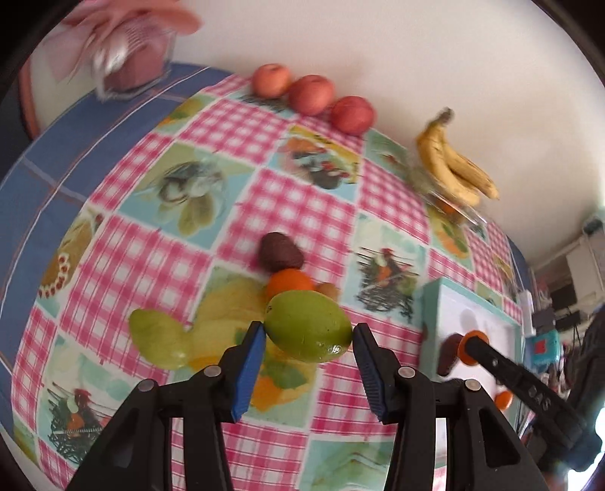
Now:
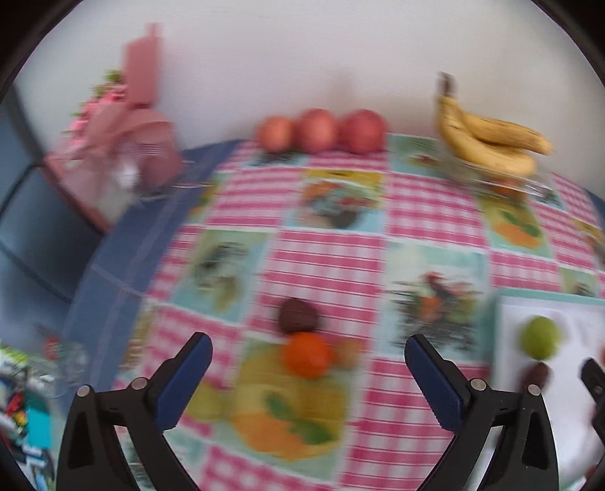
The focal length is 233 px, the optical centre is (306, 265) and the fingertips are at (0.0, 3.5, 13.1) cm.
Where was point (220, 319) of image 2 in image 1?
[185, 242]
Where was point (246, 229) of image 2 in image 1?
[226, 156]
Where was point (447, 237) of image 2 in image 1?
[402, 225]
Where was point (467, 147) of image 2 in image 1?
[439, 167]
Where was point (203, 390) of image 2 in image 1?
[159, 323]
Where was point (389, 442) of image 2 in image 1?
[353, 386]
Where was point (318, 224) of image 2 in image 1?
[300, 176]
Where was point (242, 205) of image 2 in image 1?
[224, 132]
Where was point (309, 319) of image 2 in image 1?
[298, 257]
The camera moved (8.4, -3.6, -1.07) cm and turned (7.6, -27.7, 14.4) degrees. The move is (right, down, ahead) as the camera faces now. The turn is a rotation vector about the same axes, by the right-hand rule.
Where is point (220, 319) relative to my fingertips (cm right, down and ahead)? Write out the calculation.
Same point in image 1: (185, 242)
Lens distortion: large, but it mostly cancels out here
With the camera's turn undone = (185, 242) rotated by (-7.6, 27.7, -14.4) degrees = (308, 288)
Disparity in x = 308 - 220 = 88 px
Pixels from centre = 308 - 306 = 2 px
Depth = (focal length × move right - pixels from centre × move ahead) / disparity = (233 × 8.4 - 2 × (-1.07)) / 88 = (1957.2 - (-2.14)) / 88 = 1959.34 / 88 = 22.3 cm
Right of the camera ≈ -8.8 cm
Down from the camera ≈ 5.5 cm
From the fingertips = (right, down, depth) - fingertips = (-8.8, 5.5, 22.3) - (0.0, 3.5, 13.1) = (-8.8, 2.0, 9.2) cm
Between the fingers? no
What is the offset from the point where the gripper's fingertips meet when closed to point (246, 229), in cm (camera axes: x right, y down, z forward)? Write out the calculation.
Same point in image 1: (226, 156)
Lens distortion: too large to triangulate
Depth by eye ≈ 28.9 cm
Right of the camera ≈ -7.7 cm
Down from the camera ≈ -4.7 cm
From the fingertips = (right, down, depth) - fingertips = (-7.7, -4.7, 28.9) - (0.0, 3.5, 13.1) = (-7.7, -8.2, 15.8) cm
Between the fingers? no
